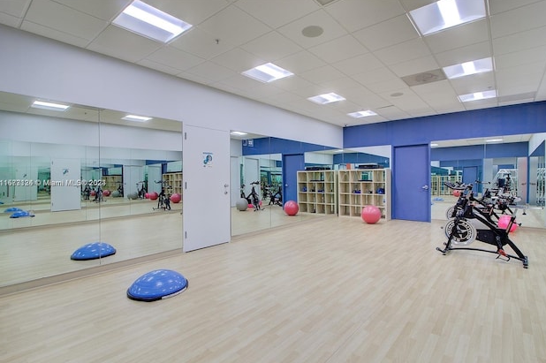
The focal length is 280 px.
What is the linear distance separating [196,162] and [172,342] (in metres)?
3.43

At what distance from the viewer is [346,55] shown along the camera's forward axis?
13.7 ft

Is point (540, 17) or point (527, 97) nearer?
point (540, 17)

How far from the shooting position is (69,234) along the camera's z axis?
15.9 feet

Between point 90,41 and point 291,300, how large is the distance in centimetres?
414

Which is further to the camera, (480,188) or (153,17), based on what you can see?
(480,188)

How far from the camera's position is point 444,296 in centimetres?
310

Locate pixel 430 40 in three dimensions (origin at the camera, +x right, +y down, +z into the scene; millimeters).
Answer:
(2136, -1912, 3719)

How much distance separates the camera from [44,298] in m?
3.19

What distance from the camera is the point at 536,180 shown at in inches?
277

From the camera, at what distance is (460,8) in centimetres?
313

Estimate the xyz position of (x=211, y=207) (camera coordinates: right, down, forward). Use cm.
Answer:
(-121, 52, 543)

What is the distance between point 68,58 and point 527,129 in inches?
375

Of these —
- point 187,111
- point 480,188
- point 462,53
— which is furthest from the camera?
point 480,188

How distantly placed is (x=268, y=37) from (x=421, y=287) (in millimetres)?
3730

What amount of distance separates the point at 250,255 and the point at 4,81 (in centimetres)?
399

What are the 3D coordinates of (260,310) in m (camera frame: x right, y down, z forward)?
(-0.13, 1.32, 2.82)

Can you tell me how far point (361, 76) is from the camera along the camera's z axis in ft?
16.5

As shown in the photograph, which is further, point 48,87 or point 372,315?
point 48,87

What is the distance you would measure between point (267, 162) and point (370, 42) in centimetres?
398

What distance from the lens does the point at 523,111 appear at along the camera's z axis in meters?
6.77

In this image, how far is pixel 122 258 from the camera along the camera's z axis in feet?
14.3

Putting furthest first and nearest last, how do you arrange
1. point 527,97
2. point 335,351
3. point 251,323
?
point 527,97
point 251,323
point 335,351
